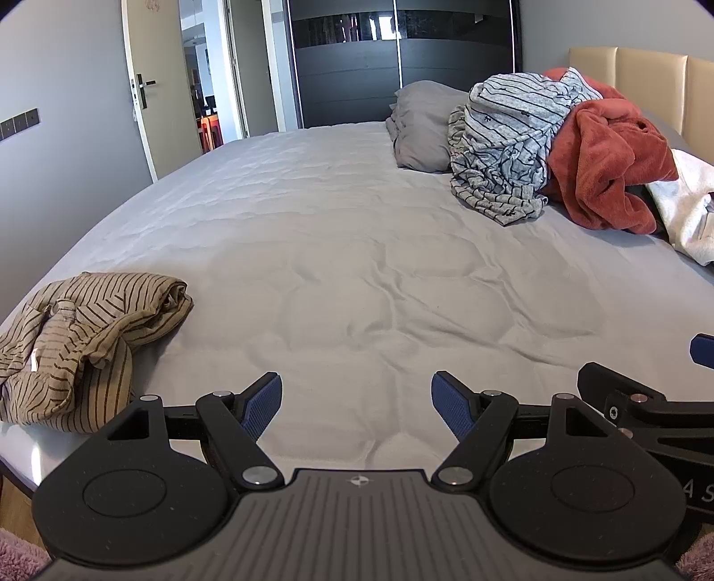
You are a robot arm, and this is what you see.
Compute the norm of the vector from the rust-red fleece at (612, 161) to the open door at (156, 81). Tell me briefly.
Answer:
Approximately 255.3cm.
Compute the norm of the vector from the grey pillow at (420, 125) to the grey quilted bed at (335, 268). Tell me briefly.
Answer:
Approximately 65.1cm.
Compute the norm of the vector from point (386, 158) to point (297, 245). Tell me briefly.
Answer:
Approximately 52.2cm.
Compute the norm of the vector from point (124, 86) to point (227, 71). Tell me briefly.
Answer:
Approximately 189.4cm.
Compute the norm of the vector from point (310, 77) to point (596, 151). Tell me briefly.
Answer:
Approximately 238.5cm.
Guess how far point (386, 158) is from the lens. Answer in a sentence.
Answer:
It's roughly 87.1cm from the lens.
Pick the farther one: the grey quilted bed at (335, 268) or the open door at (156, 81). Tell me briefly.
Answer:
The open door, by depth.
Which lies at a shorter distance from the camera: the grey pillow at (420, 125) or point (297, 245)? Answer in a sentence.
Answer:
It's point (297, 245).
